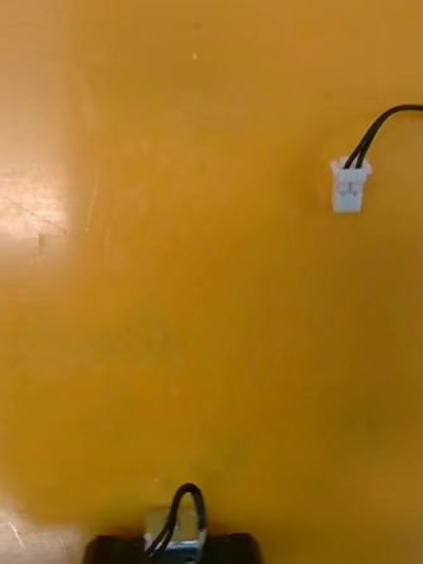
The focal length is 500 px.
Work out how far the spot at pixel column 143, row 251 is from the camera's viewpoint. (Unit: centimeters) 9.0 cm
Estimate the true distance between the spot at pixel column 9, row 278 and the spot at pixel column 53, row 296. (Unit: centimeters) 0.8 cm
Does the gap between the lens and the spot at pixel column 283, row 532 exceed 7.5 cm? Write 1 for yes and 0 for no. 1
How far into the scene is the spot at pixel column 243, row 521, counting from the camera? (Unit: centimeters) 9.9 cm
